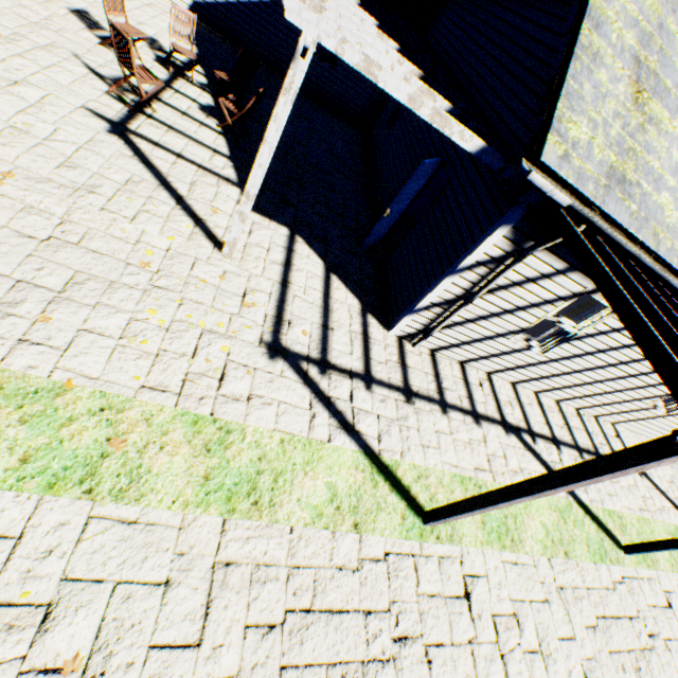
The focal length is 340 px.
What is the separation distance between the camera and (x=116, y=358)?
3.68 metres

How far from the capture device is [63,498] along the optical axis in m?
2.84

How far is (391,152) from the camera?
9.52 metres

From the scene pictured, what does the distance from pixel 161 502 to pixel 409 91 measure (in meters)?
4.91

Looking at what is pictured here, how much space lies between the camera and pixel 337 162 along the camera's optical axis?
9.73m

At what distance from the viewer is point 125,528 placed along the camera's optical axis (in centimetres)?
294

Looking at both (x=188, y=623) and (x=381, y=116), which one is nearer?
(x=188, y=623)

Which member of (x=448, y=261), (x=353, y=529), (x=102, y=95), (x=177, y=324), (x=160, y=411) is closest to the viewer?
(x=160, y=411)

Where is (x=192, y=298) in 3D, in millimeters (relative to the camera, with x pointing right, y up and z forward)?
(-1997, 555, 4613)

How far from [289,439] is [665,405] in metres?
11.3

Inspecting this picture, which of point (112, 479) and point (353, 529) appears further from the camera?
point (353, 529)

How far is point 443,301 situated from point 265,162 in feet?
11.4

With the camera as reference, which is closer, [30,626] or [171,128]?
[30,626]

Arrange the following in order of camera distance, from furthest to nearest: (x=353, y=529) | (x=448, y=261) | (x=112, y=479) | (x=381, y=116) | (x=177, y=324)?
(x=381, y=116) > (x=448, y=261) > (x=177, y=324) > (x=353, y=529) > (x=112, y=479)

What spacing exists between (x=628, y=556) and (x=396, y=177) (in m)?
9.30

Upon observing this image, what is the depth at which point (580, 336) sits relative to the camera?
6.42m

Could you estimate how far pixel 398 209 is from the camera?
285 inches

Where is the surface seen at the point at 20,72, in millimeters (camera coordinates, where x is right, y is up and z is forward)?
(-5040, 4218, 5367)

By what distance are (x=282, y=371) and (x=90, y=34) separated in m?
8.33

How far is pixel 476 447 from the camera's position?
5.84 m

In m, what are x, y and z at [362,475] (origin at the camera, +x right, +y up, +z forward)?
(0.31, -1.78, 4.42)

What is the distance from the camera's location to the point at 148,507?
3107 millimetres

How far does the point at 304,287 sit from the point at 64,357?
349cm
